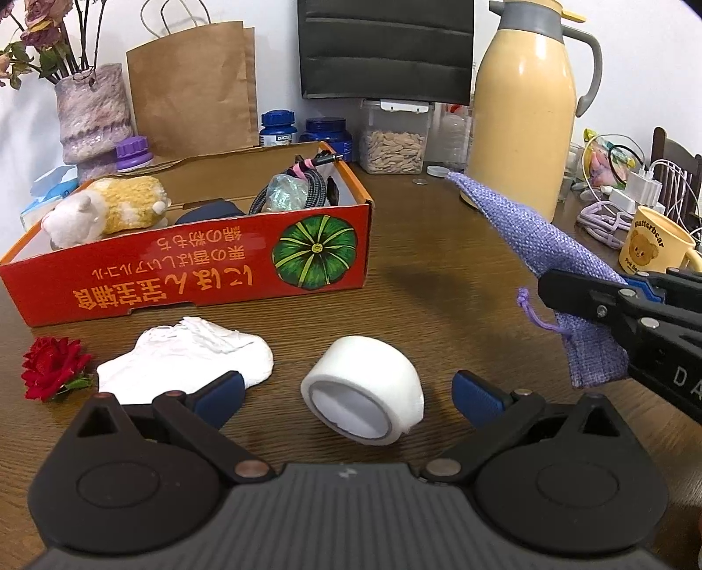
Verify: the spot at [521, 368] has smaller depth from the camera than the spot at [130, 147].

Yes

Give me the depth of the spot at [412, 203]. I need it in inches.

Approximately 15.8 inches

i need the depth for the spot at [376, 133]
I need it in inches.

Approximately 17.9 inches

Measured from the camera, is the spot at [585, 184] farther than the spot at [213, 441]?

Yes

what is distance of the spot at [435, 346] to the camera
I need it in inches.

Approximately 8.1 inches

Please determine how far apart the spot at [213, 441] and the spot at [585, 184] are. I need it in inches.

Approximately 29.3 inches

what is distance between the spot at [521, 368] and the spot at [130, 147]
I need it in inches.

Approximately 20.8 inches

